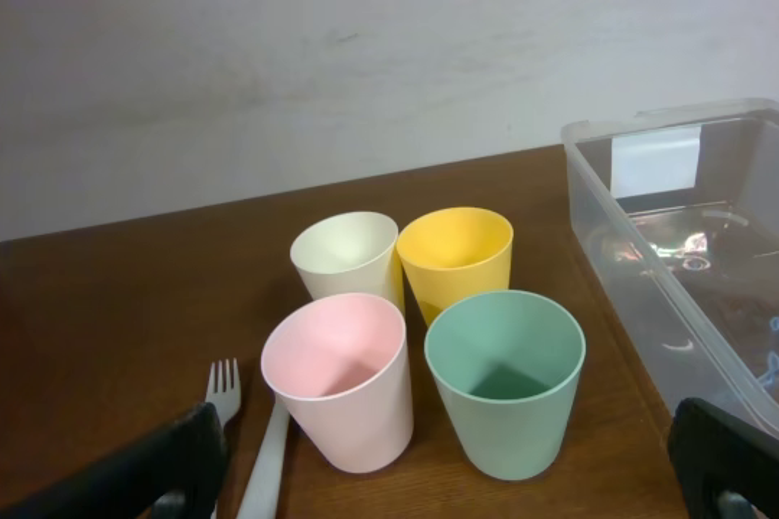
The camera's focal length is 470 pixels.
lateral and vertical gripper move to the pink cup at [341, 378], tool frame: Left by 7.0 cm, down by 12.2 cm.
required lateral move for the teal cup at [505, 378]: Right.
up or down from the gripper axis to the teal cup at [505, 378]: Down.
